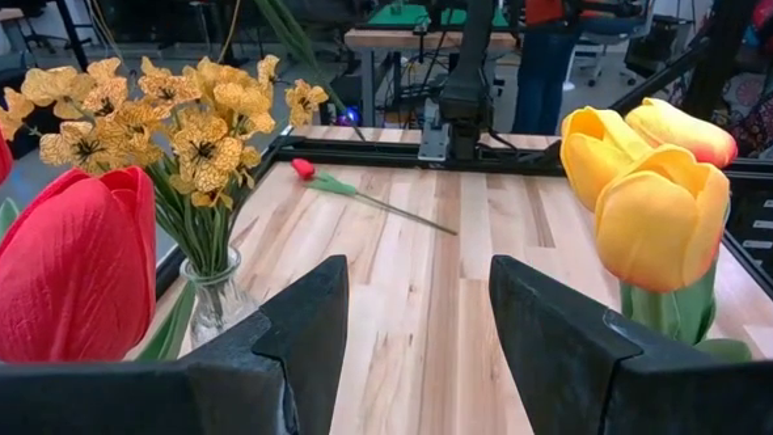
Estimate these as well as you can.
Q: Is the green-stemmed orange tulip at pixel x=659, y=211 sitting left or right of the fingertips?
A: Right
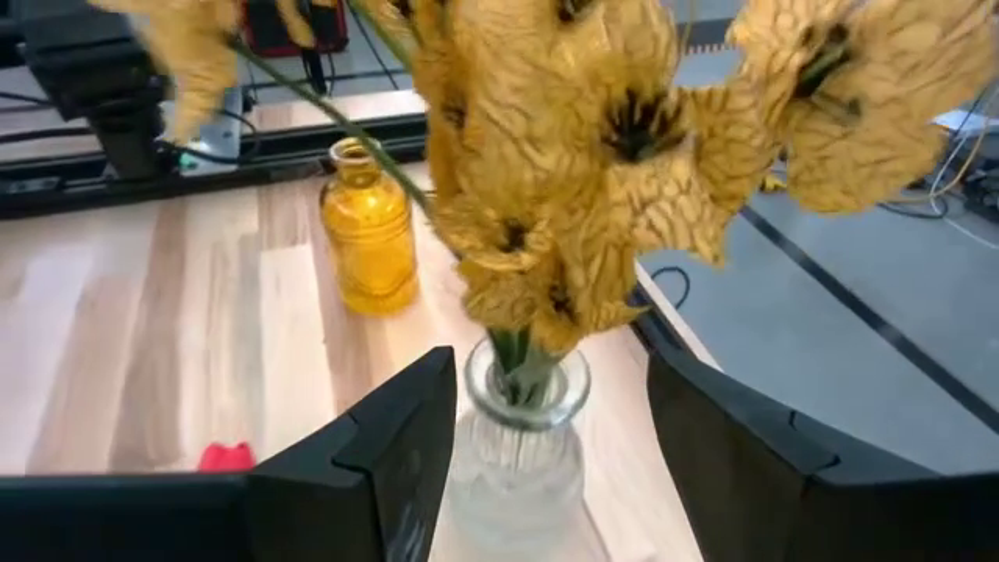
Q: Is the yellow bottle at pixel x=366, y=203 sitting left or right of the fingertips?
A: Left
